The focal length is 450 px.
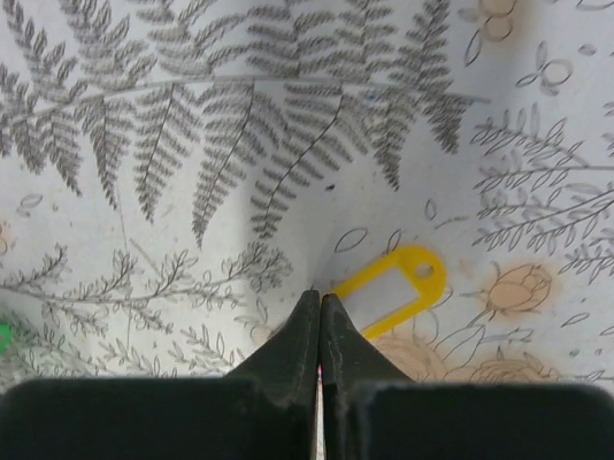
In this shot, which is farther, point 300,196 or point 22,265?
point 22,265

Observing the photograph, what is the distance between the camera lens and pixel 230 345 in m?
0.17

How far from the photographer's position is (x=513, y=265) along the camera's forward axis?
137 mm

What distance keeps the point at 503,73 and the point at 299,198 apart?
0.218 ft

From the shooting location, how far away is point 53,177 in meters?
0.15

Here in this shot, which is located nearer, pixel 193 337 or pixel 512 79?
pixel 512 79

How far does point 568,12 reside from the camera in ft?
0.36

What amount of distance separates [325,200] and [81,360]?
0.394 ft

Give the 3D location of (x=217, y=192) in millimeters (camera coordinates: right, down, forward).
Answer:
(-28, -12, 144)

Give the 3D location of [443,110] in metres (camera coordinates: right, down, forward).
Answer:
(0.038, -0.033, 0.124)

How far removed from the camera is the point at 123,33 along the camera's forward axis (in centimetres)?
13.1

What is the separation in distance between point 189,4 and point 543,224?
0.12 meters

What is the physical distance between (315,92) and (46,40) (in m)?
0.08

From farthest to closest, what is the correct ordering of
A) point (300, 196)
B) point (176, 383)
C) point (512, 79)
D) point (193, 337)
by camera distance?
point (193, 337) > point (300, 196) > point (512, 79) > point (176, 383)

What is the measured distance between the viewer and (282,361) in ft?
0.29

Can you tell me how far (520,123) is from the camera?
0.400 feet

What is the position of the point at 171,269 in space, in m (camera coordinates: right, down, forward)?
(-0.047, 0.014, 0.157)

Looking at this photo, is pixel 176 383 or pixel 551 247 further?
pixel 551 247

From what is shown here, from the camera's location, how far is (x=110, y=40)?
132 mm

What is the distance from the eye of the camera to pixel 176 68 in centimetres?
13.2

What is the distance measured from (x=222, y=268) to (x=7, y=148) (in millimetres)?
79

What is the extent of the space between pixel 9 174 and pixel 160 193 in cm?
5.3

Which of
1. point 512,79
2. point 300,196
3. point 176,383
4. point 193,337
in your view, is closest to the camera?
point 176,383
